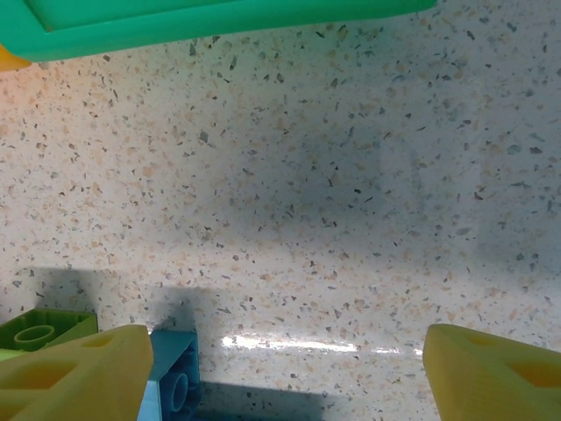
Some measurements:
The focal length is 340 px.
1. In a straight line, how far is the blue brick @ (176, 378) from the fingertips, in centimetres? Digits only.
5.9
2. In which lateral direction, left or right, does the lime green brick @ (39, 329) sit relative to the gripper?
left
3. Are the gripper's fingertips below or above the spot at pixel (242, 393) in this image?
above
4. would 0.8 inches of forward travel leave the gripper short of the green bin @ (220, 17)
yes
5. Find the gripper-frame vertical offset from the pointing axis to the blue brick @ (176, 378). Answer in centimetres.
3.9 down
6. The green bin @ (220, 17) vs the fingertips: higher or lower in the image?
higher
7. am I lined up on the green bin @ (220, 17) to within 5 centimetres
no
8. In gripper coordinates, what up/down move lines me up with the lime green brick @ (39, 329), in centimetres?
3.2 down
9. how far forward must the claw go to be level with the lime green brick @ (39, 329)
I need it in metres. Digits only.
0.036
